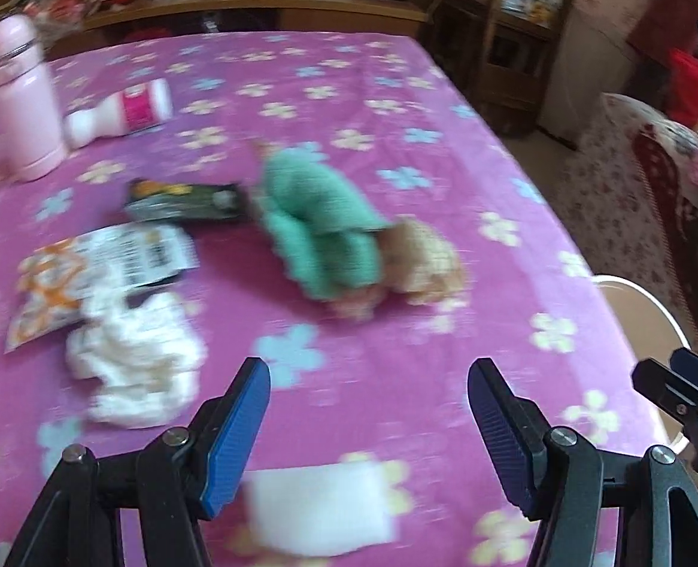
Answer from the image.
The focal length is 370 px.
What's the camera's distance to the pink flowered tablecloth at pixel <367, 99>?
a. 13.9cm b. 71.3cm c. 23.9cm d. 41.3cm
d
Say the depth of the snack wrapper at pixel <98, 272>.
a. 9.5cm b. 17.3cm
b
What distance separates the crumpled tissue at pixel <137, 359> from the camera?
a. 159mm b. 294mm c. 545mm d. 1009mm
a
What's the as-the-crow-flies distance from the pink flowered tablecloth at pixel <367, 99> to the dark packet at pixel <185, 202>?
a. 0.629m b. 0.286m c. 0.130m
b
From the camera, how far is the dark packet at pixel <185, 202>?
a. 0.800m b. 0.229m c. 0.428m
b
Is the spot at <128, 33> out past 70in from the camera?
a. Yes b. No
b
